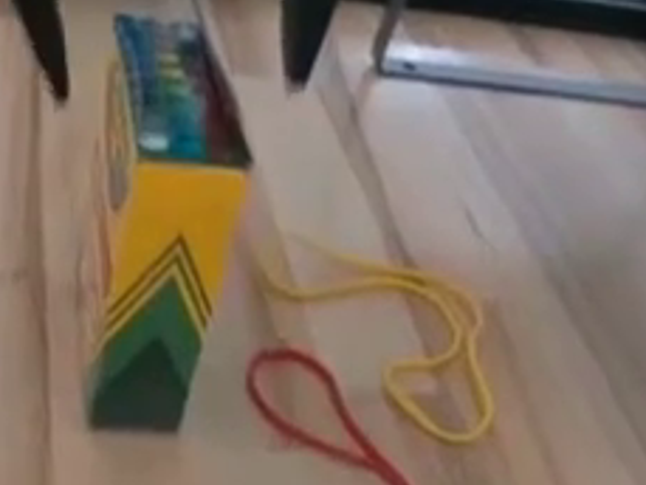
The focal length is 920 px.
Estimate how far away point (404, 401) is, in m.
0.306
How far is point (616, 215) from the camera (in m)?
0.423
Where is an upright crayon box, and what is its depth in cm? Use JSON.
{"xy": [153, 221], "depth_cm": 21.9}
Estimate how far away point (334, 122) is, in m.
0.431
